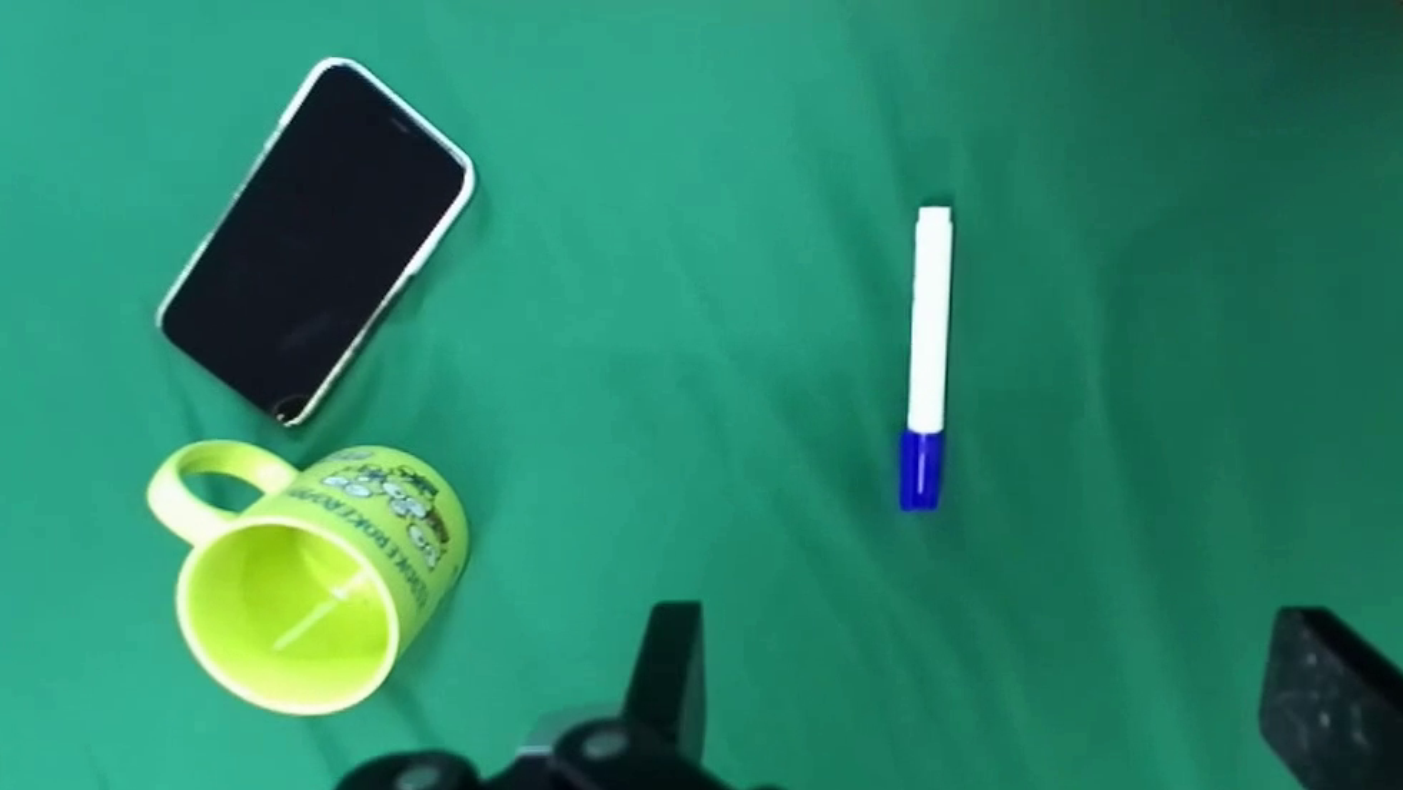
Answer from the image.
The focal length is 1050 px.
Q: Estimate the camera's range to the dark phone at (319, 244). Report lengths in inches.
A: 17.5 in
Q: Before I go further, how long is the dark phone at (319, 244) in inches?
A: 5.8 in
